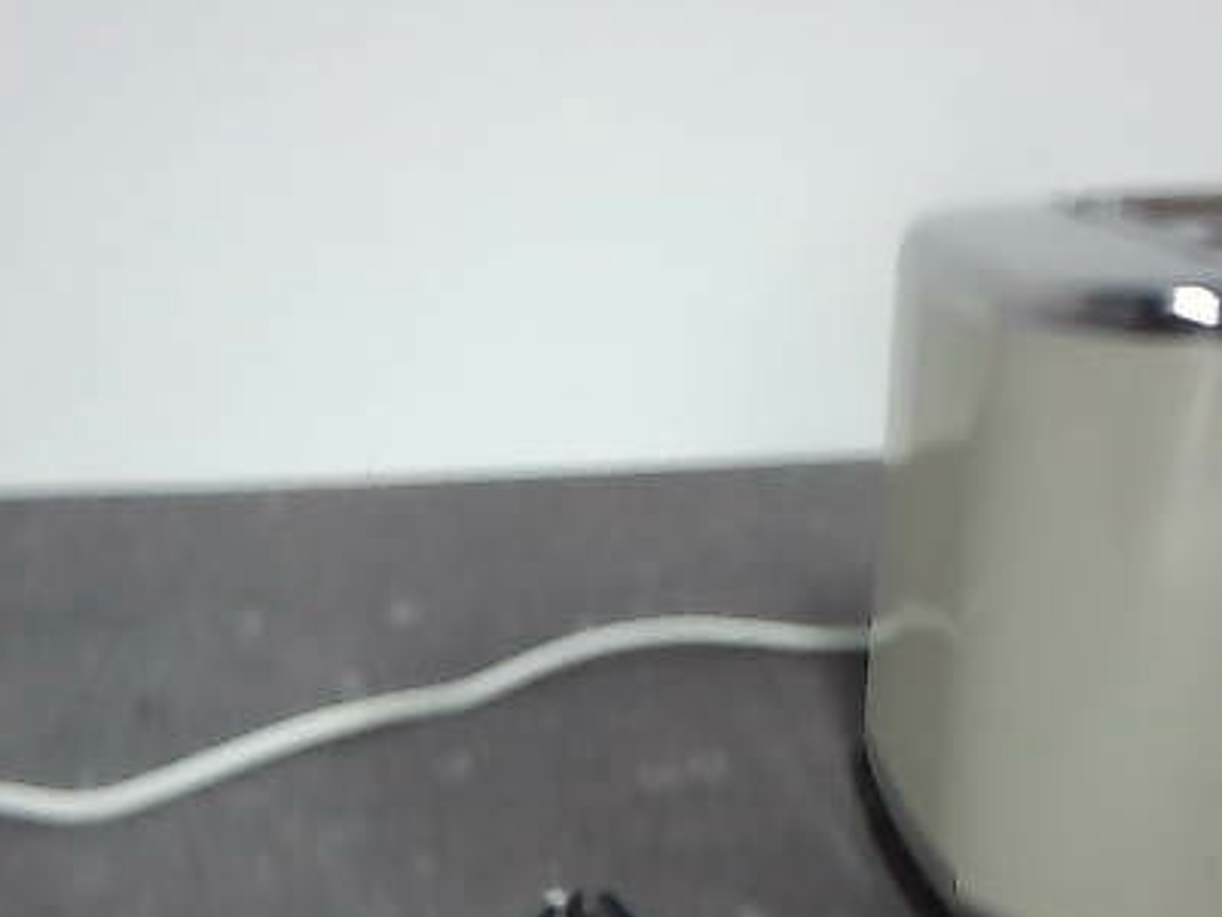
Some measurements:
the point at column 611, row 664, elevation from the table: 0 cm
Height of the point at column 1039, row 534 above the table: 13 cm
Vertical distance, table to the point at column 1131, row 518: 13 cm
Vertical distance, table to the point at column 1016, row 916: 3 cm
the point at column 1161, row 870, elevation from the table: 5 cm
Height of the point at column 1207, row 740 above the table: 8 cm
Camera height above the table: 23 cm
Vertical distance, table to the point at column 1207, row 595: 12 cm
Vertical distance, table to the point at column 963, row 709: 7 cm
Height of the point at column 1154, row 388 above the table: 16 cm
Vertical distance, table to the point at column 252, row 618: 0 cm
